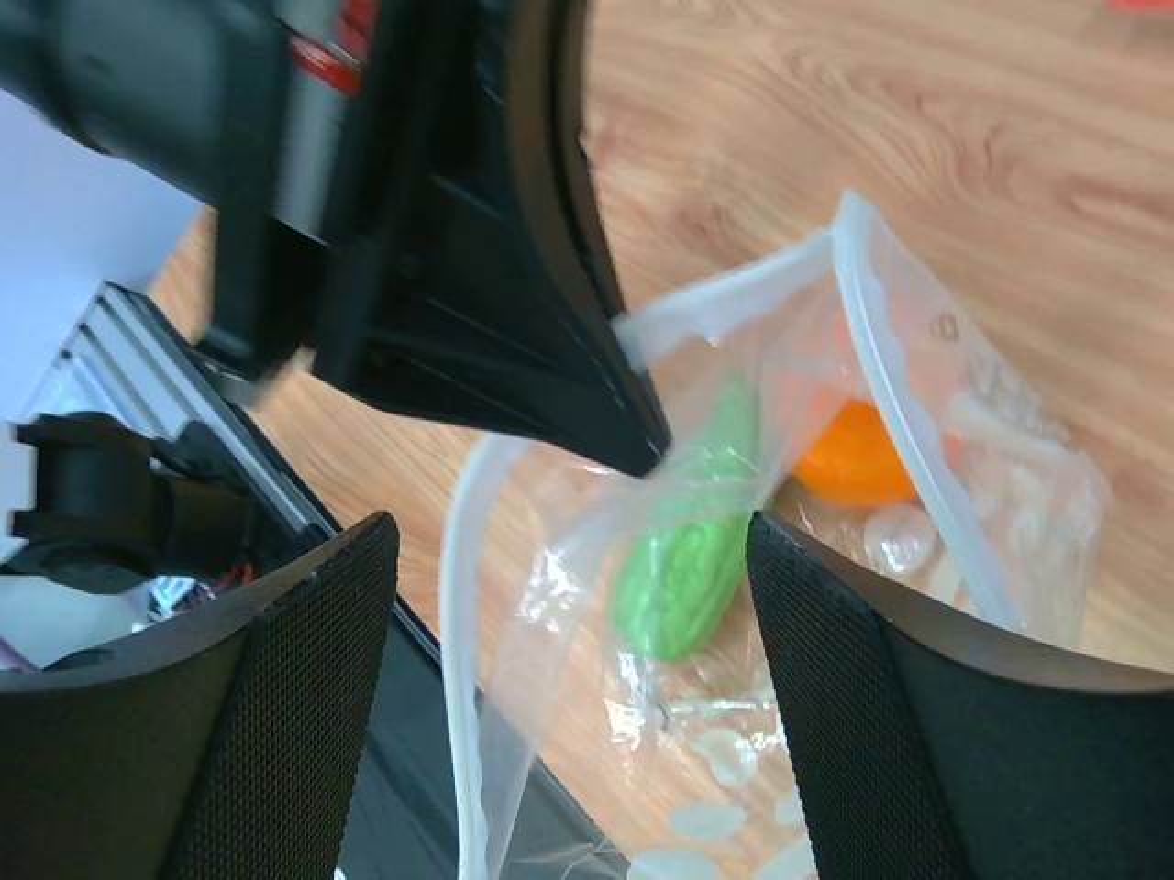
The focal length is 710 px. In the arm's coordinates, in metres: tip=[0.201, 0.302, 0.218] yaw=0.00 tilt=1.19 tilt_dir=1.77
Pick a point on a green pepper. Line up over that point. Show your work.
Green pepper: at (683, 572)
Where the gripper would land: (776, 590)
Offset right in the picture ≈ -0.030 m
Offset up in the picture ≈ 0.006 m
Picture right, in the arm's axes = (cos(yaw), sin(yaw)) = (cos(0.00), sin(0.00)) = (1.000, 0.000)
Picture up, in the arm's axes = (-sin(yaw), cos(yaw)) = (0.000, 1.000)
Move = offset right × picture right + offset up × picture up = -0.030 × (1.000, 0.000) + 0.006 × (0.000, 1.000) = (-0.030, 0.006) m
Goal = tip + move = (0.201, 0.302) + (-0.030, 0.006) = (0.171, 0.308) m
Length of the move = √((-0.030)² + 0.006²) = 0.031 m
Lined up before moving (within 0.02 m)? 0.031 ≥ 0.02, so no
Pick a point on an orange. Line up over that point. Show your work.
Orange: at (850, 466)
Where the gripper would land: (776, 590)
Offset right in the picture ≈ 0.042 m
Offset up in the picture ≈ 0.043 m
Picture right, in the arm's axes = (cos(yaw), sin(yaw)) = (cos(0.00), sin(0.00)) = (1.000, 0.000)
Picture up, in the arm's axes = (-sin(yaw), cos(yaw)) = (0.000, 1.000)
Move = offset right × picture right + offset up × picture up = 0.042 × (1.000, 0.000) + 0.043 × (0.000, 1.000) = (0.042, 0.043) m
Goal = tip + move = (0.201, 0.302) + (0.042, 0.043) = (0.243, 0.345) m
Length of the move = √(0.042² + 0.043²) = 0.060 m
Lined up before moving (within 0.02 m)? 0.060 ≥ 0.02, so no
